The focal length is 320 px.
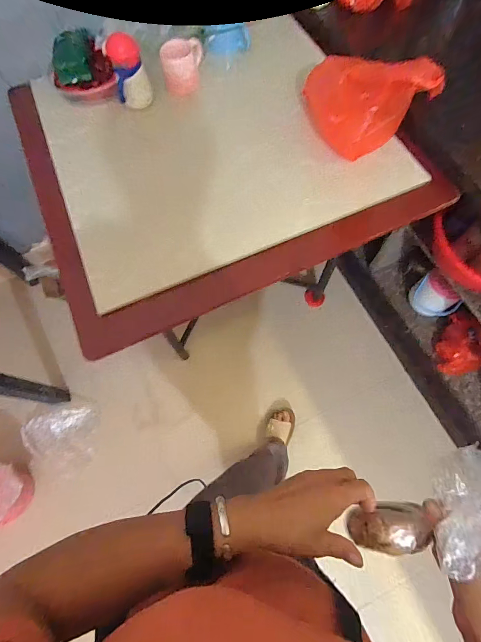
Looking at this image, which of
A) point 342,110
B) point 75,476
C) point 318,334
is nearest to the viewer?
point 342,110

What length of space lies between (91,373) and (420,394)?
1.368 metres

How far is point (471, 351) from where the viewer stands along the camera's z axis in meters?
1.129

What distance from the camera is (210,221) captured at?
783mm

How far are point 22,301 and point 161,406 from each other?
828 mm

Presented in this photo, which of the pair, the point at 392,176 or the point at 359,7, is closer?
the point at 392,176

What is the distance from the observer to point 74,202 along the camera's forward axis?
2.506 ft

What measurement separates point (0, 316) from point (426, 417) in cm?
184.3

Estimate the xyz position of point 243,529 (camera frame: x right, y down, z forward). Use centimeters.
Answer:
(0.3, 20.3, 30.9)

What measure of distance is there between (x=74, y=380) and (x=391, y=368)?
1354 millimetres

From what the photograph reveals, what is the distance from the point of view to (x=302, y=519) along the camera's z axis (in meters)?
0.323

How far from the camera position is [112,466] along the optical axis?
49.81 inches

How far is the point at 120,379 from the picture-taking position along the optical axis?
1352 mm

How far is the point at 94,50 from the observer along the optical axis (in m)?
0.854

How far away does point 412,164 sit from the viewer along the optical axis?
72.7 cm

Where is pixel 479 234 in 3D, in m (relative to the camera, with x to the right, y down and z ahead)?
(0.641, -0.231, 0.854)

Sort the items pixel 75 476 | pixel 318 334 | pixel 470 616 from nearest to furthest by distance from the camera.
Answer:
pixel 470 616 < pixel 75 476 < pixel 318 334

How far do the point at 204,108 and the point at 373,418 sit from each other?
4.258 ft

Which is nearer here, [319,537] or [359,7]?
[319,537]

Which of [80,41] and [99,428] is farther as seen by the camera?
[99,428]

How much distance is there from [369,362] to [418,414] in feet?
0.887

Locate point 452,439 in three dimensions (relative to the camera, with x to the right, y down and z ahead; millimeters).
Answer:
(797, 443, 1193)

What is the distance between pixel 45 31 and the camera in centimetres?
85.7
